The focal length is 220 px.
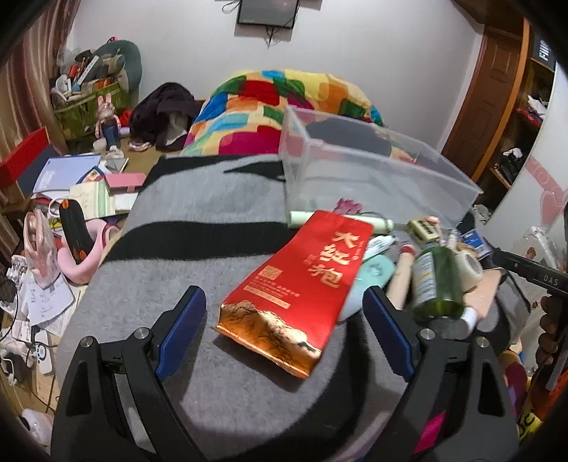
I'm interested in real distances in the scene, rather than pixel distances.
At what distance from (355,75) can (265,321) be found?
6.435ft

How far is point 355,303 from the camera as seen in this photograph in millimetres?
129

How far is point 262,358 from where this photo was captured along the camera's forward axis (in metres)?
0.104

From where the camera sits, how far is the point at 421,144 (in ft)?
1.020

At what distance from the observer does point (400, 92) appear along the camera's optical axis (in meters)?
1.516

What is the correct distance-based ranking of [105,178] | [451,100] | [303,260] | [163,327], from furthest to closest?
[451,100]
[105,178]
[303,260]
[163,327]

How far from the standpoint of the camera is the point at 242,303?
10.2 cm

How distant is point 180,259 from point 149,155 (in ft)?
2.639

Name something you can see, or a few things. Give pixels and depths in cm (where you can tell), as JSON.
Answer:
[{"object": "red foil packet", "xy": [305, 281], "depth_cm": 12.0}, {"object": "grey blanket", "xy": [199, 227], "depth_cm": 16.7}, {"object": "wardrobe", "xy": [515, 107]}, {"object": "green bottle", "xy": [438, 281], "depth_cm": 11.8}, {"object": "tape roll", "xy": [469, 265], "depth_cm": 14.7}, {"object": "clear plastic bin", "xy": [373, 171]}]

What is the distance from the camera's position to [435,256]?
0.439 feet

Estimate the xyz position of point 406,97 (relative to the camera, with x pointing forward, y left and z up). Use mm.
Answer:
(1551, -1155, 1248)

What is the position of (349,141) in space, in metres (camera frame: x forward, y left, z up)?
(0.312, -0.101, 0.137)

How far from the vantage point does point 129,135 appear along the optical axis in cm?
80.2

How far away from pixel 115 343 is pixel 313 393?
98mm

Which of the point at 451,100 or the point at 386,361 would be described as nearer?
the point at 386,361

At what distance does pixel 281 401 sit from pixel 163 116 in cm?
95.2

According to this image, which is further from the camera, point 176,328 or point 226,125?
point 226,125

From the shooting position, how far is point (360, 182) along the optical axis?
0.614 feet
